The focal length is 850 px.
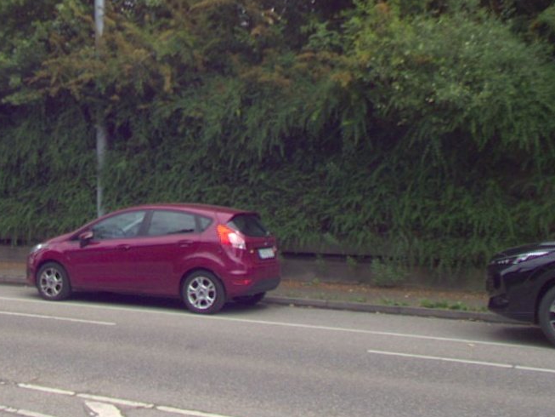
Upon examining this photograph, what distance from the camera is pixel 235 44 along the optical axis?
51.0 feet

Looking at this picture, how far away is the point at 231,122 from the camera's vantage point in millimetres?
14830

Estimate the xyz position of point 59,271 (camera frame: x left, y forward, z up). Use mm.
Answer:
(3179, 12202, -906)

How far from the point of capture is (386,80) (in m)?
13.1

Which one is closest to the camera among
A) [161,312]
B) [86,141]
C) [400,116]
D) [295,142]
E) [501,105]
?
[161,312]

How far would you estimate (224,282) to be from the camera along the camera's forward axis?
37.4 feet

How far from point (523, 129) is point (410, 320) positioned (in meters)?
3.15

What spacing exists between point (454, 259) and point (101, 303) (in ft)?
17.7

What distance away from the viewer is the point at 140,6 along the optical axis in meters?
16.0

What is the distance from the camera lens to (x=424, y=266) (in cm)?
1398

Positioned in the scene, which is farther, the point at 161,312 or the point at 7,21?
the point at 7,21

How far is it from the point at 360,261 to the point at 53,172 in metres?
6.10

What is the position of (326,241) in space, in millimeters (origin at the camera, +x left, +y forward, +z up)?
(-751, 14455, -521)

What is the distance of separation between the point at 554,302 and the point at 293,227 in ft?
17.6

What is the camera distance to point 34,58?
1525 centimetres

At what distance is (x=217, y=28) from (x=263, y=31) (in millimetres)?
2072

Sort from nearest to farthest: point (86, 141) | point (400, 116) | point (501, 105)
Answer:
point (501, 105) < point (400, 116) < point (86, 141)

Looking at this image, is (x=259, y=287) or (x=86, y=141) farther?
(x=86, y=141)

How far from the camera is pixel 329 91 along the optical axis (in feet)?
43.4

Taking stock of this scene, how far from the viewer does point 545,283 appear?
997 centimetres

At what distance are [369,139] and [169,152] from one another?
3.64 m

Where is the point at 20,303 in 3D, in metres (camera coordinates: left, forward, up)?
(3.56, 11.54, -1.32)
